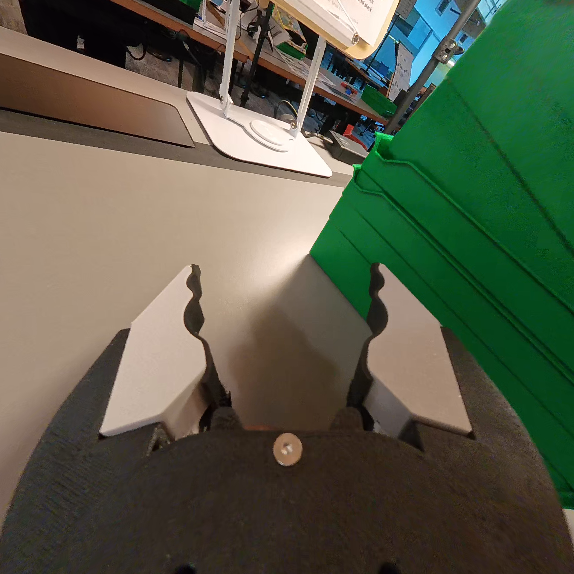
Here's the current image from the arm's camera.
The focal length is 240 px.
Query: Is the top bin at (511, 93) at a shallower depth than the grey table at (124, 233)?
(A) Yes
(B) No
Result: A
Query: what is distance of the surface at (7, 193) to the camera
(A) 52mm
(B) 91mm
(C) 30mm
(D) 160mm
Result: D
Query: What's the range from the camera to the dark inset panel at (93, 102)?
(A) 254mm
(B) 538mm
Result: A
Query: how far away is the surface at (451, 271) from the camera in this shot
(A) 174mm
(B) 918mm
(C) 527mm
(D) 303mm
Result: A
Query: Compared with the surface at (168, 174), is the surface at (145, 466) farther from the camera?
(A) No
(B) Yes
Result: A
Query: Which one's further back, the surface at (168, 204) or the surface at (401, 503)?
(A) the surface at (401, 503)
(B) the surface at (168, 204)
Result: B
